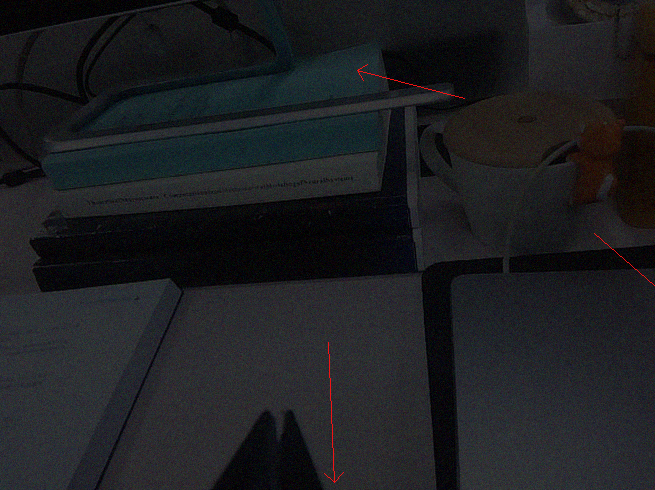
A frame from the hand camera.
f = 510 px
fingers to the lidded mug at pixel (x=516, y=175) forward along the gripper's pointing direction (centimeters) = 21.0
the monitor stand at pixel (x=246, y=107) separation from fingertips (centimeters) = 33.2
